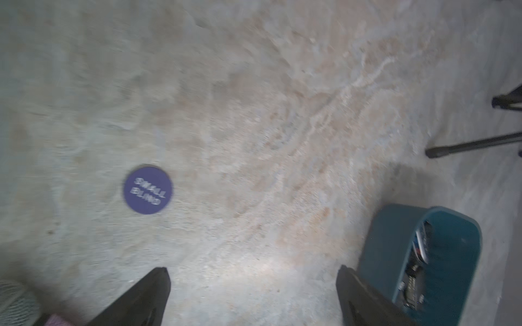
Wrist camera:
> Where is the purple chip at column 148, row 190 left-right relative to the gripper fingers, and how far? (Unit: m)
Roughly 0.111m to the left for the purple chip at column 148, row 190.
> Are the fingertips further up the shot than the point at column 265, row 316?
Yes.
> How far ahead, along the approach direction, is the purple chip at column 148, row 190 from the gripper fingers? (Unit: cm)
Around 9.9cm forward.
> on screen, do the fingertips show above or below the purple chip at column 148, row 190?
In the picture, the fingertips are below the purple chip at column 148, row 190.
